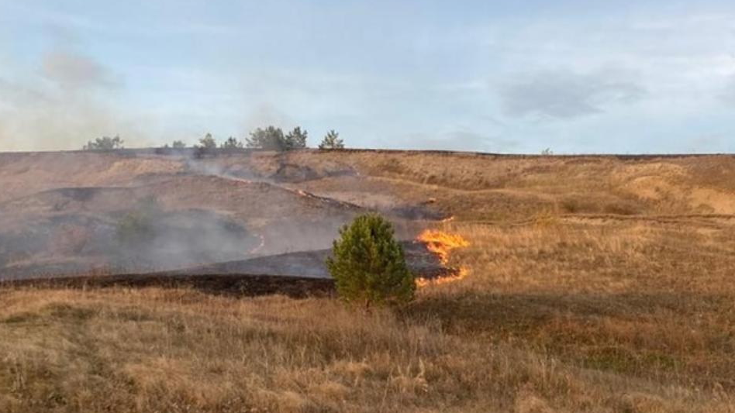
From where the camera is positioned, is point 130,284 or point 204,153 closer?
point 130,284

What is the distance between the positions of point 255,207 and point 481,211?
49.4 ft

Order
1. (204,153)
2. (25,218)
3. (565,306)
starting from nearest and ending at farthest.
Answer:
(565,306) < (25,218) < (204,153)

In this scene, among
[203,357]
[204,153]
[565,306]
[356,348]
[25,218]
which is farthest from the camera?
[204,153]

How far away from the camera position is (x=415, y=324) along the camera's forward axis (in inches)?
634

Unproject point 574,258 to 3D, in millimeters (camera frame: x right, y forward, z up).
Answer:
(7609, 26457, -1920)

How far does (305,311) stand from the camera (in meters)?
16.7

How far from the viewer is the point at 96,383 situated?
910cm

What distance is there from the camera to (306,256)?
86.2 ft

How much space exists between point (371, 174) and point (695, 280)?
38970 mm

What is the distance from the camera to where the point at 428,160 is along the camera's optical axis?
209 ft

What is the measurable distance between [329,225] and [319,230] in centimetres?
93

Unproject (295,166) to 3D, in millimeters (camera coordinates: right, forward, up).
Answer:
(-6016, 58931, 3259)

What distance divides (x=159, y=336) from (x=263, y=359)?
2.21 meters

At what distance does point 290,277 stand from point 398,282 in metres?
5.80

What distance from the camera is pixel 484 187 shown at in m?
58.9

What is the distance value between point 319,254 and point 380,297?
10.4m

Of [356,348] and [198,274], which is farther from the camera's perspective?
[198,274]

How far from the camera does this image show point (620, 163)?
2347 inches

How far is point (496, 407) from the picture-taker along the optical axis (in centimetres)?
929

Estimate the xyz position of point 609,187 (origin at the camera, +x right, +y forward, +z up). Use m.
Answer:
(18.48, 55.48, 1.40)

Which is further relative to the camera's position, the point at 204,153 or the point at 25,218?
the point at 204,153

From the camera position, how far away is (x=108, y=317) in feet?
44.1
